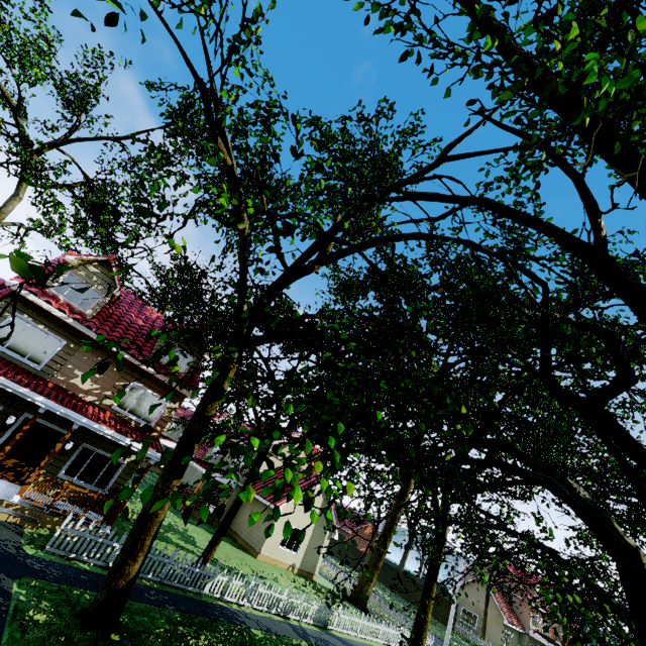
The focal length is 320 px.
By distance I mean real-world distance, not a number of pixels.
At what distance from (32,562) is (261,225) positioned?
11.6 meters

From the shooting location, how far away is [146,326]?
1709cm

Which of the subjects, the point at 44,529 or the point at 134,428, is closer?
the point at 44,529

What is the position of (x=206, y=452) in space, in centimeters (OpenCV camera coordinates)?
(-1298, 1444, 3597)

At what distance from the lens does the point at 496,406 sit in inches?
388

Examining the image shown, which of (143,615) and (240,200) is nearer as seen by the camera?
(240,200)

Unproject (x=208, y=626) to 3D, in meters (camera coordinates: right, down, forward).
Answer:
(-3.75, 9.94, 10.59)

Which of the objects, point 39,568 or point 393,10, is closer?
point 393,10

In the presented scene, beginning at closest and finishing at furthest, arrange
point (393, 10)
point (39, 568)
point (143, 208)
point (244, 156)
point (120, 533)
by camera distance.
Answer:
point (143, 208) < point (393, 10) < point (244, 156) < point (39, 568) < point (120, 533)

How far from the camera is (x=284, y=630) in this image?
13.3 metres

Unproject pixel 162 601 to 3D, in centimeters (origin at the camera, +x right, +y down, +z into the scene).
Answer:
(-526, 909, 1055)

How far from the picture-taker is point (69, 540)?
1100 cm

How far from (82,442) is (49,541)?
429 cm

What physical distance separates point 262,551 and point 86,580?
50.2ft

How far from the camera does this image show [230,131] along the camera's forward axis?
10.9 metres

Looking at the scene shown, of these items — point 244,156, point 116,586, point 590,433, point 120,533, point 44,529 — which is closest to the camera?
point 244,156

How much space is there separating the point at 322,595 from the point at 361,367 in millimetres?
23804

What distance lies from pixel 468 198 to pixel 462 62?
3298 millimetres

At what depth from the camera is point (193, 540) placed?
60.8 feet

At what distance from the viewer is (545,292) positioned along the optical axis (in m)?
3.70

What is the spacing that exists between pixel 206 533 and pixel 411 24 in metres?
26.6

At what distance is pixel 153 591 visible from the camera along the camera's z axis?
1085 cm

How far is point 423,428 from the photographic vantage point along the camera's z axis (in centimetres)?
445
